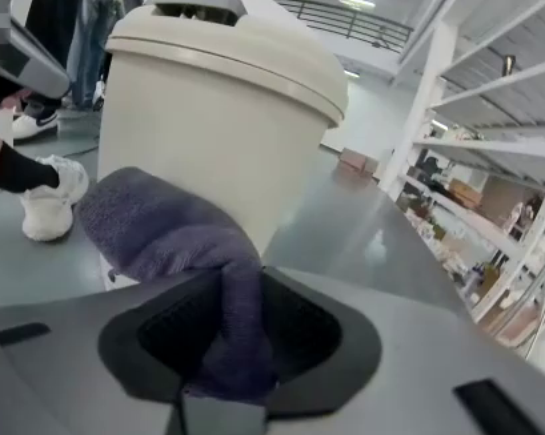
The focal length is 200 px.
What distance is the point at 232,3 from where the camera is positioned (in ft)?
0.215

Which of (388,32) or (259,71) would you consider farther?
(388,32)

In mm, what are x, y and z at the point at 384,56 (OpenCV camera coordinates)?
(2711, -3395, 3386)

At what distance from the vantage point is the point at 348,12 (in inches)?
127.55

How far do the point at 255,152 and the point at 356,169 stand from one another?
298.6 centimetres

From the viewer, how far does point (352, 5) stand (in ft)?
14.636

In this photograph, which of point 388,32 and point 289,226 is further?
point 388,32

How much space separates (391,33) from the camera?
10.623 feet

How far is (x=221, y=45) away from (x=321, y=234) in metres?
0.814

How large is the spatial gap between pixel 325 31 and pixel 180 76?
574.5cm

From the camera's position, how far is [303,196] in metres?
1.180

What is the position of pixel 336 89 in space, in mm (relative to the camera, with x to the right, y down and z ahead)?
(42, -75, 105)

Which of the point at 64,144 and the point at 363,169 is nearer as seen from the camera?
the point at 64,144

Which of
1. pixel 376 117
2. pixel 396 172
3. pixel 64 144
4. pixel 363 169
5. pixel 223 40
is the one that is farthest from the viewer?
pixel 376 117

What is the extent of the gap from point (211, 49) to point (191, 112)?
0.038 m

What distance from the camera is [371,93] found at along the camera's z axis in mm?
4580

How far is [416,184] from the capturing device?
1.723 meters

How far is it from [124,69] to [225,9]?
84mm

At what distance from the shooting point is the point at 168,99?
9.6 centimetres

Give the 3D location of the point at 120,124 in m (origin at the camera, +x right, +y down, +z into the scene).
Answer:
(-0.113, -0.065, 0.112)

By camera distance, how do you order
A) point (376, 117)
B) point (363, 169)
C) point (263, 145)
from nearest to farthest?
point (263, 145) < point (363, 169) < point (376, 117)

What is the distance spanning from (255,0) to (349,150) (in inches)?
134.29

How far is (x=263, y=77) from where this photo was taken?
85 millimetres
